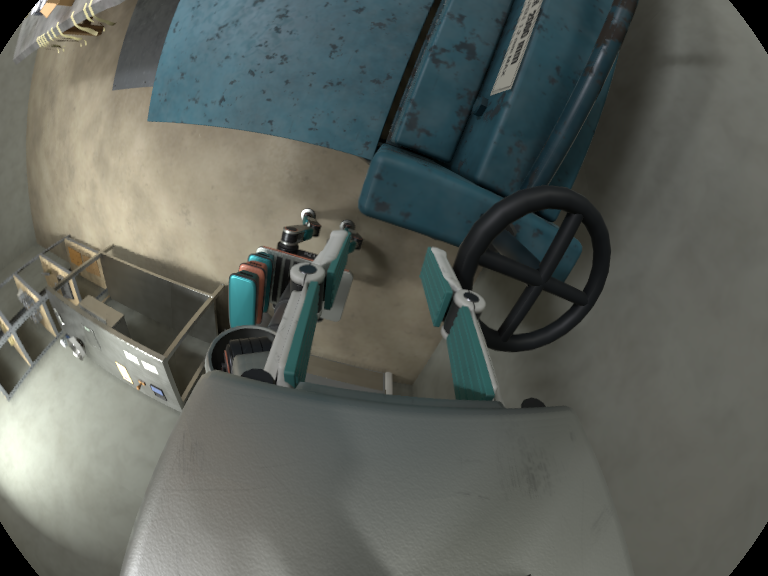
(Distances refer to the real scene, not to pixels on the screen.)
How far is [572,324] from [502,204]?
0.473 ft

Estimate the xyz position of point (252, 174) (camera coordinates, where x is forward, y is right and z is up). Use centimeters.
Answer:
(148.1, -83.7, 72.2)

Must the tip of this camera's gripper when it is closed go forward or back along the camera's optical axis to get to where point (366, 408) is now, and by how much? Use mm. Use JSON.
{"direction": "back", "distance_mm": 121}

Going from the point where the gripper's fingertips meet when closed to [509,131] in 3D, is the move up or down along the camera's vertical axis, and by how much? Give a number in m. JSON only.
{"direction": "up", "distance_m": 0.169}

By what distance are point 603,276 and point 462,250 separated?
14.2 cm

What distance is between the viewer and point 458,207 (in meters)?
0.288

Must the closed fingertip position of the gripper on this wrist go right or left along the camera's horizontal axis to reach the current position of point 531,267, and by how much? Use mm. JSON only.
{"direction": "right", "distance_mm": 119}

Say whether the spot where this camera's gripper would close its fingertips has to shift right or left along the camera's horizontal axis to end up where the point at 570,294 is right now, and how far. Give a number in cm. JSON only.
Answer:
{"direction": "right", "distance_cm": 16.1}

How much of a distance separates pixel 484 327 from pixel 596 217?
13.2 centimetres

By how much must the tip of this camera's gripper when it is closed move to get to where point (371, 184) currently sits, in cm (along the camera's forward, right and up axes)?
(10.6, -1.5, 9.8)

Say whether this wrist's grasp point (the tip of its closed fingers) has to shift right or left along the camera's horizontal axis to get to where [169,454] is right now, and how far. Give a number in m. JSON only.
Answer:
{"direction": "left", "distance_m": 0.039}

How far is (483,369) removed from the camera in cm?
9.1

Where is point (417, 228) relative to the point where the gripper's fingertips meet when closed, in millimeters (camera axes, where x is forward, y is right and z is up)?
(133, 37, 55)

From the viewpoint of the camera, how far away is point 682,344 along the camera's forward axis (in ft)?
1.363

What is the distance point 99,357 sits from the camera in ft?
3.962

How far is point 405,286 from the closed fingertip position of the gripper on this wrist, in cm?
174.2

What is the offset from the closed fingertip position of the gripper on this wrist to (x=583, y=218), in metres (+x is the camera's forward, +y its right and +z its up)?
(-0.008, 0.151, 0.040)

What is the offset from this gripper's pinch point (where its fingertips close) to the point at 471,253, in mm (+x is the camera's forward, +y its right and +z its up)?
(7, 59, 10)

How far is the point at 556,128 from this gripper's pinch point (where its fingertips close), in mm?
256

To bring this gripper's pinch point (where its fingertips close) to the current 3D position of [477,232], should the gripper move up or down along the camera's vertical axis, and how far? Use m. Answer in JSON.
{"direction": "up", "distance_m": 0.024}
